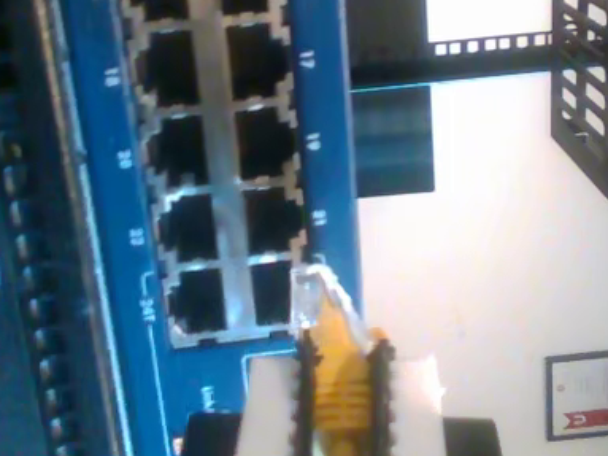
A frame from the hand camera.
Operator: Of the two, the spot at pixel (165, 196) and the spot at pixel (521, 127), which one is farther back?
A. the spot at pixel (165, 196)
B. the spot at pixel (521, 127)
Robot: B. the spot at pixel (521, 127)
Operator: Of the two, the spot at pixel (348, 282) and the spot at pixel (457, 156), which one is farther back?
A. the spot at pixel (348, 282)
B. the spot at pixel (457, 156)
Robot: B. the spot at pixel (457, 156)
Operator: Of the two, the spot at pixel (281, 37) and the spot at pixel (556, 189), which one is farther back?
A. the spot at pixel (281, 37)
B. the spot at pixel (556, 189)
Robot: B. the spot at pixel (556, 189)
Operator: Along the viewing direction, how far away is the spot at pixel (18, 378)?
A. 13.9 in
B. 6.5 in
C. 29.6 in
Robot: B. 6.5 in
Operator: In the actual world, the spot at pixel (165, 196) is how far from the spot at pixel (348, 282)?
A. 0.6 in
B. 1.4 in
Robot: B. 1.4 in
